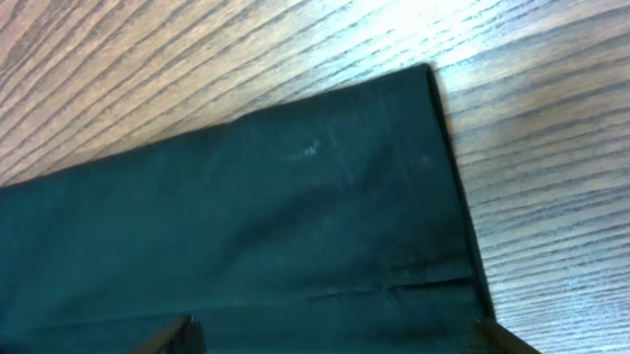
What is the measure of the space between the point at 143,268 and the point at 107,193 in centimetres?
5.1

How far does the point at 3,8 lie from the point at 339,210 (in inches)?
8.74

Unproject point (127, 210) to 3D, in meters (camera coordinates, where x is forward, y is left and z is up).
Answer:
(0.257, 0.112, -0.020)

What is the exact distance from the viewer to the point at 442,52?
0.557ft

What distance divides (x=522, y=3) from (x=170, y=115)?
0.565 ft

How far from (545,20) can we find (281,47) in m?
0.108

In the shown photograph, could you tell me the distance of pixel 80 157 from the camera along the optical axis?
26.0 cm

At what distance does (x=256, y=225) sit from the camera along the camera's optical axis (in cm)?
22.6

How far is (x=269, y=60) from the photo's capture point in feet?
0.648

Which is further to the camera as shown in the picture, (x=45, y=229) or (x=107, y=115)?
(x=45, y=229)

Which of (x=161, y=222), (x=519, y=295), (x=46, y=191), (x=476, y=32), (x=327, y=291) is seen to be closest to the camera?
(x=476, y=32)

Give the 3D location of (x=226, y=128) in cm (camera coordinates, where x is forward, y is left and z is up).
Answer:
(21.4, 4.4, 2.4)

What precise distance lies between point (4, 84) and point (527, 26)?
0.948 feet

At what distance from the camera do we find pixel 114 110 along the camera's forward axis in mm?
240

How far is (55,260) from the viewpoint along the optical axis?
297 millimetres

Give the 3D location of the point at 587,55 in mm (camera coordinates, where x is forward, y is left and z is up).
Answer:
(152, -101, 45)

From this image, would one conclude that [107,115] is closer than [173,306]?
Yes

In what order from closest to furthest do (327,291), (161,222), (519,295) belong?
(519,295)
(327,291)
(161,222)

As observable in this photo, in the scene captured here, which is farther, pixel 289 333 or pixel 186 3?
pixel 289 333

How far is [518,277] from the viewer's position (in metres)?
0.186

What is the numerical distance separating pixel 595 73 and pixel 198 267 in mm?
218

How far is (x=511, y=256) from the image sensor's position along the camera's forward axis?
0.184m

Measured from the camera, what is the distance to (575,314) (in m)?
0.182
